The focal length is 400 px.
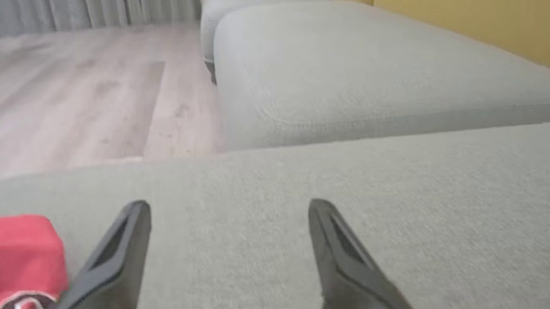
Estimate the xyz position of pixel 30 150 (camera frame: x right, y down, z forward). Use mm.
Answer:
(-834, -17, 1278)

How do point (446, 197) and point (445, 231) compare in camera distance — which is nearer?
point (445, 231)

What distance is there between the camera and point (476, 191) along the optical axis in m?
0.33

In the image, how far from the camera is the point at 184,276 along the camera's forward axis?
24.5 centimetres

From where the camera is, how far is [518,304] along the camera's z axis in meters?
0.23

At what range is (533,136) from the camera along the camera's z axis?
435mm

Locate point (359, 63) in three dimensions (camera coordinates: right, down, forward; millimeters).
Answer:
(146, -160, 735)

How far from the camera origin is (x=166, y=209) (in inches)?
12.46

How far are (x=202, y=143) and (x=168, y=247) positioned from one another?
3.448ft

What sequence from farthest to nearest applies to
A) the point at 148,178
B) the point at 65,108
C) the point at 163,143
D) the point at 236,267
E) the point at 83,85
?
1. the point at 83,85
2. the point at 65,108
3. the point at 163,143
4. the point at 148,178
5. the point at 236,267

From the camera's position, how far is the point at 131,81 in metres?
1.96

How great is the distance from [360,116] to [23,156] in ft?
3.81

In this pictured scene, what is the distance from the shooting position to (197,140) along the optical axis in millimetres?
1330

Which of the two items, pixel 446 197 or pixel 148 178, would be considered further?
pixel 148 178

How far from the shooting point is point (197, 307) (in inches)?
8.79

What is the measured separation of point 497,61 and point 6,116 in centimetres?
171.6

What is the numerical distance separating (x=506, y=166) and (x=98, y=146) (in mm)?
1224

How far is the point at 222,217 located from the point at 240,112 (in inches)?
17.70

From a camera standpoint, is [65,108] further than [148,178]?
Yes

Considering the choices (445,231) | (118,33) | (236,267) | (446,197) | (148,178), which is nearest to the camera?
(236,267)

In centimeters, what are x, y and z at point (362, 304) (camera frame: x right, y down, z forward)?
(1.6, 2.8, 7.5)

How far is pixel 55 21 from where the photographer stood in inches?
130.73
